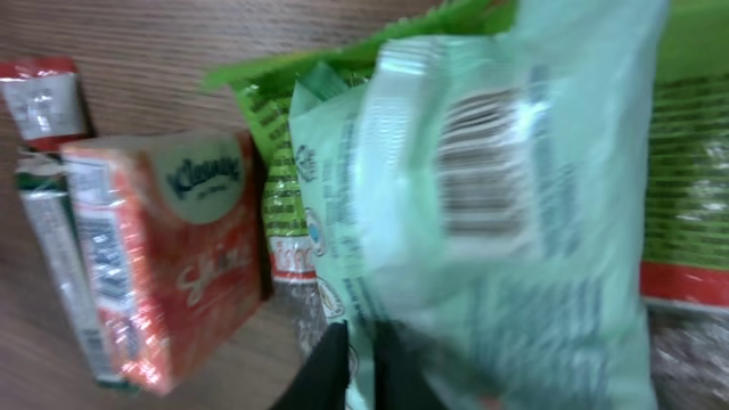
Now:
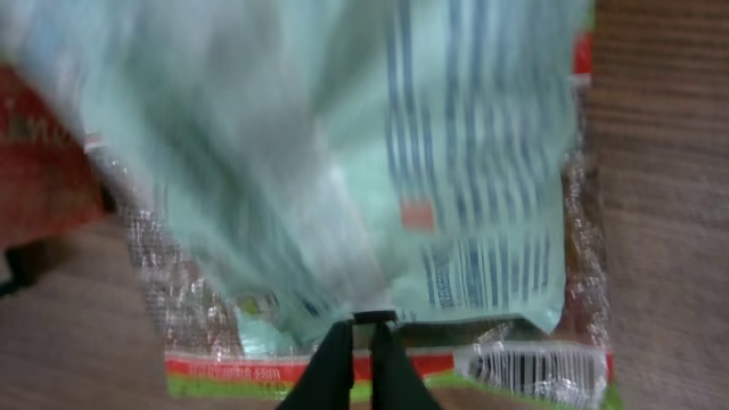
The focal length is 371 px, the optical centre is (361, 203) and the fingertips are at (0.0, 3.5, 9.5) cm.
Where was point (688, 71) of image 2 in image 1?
out of view
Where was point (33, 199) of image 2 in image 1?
[228, 314]
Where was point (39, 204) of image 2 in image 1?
[231, 316]
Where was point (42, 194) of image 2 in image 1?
[233, 307]
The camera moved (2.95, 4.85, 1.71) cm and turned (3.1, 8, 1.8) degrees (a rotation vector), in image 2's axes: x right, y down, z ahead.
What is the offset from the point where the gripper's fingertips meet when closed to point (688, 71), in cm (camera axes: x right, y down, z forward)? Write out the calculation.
In image 1: out of view, so can't triangulate
Estimated depth ~ 8.9 cm
Right of the camera = (x - centre x) * depth / focal length = (688 - 361) * 8.9 / 371 = 7.8 cm
Down from the camera = (y - centre y) * depth / focal length = (71 - 203) * 8.9 / 371 = -3.2 cm
From the fingertips = (right, down, depth) - fingertips = (7.8, -3.2, 8.9) - (0.0, 3.5, 9.5) = (7.8, -6.7, -0.6) cm
Between the fingers? no
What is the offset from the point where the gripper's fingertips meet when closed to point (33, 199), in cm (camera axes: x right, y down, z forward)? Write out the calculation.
In image 1: (228, 314)
Lens distortion: small
Without the rotation = (228, 314) rotated by (-3.1, -8, -1.8) degrees = (167, 350)
Parallax in y = 350 - 199 = 151 px
Pixels from centre = 350 - 203 = 147 px
Depth = (focal length * move down - pixels from centre * move ahead) / parallax = (371 * 4.85 - 147 * 1.71) / 151 = (1799.35 - 251.37) / 151 = 1547.98 / 151 = 10.3 cm
Right of the camera = (x - centre x) * depth / focal length = (33 - 361) * 10.3 / 371 = -9.1 cm
Down from the camera = (y - centre y) * depth / focal length = (199 - 203) * 10.3 / 371 = -0.1 cm
From the fingertips = (right, down, depth) - fingertips = (-9.1, -0.1, 10.3) - (0.0, 3.5, 9.5) = (-9.1, -3.6, 0.8) cm
Between the fingers? no
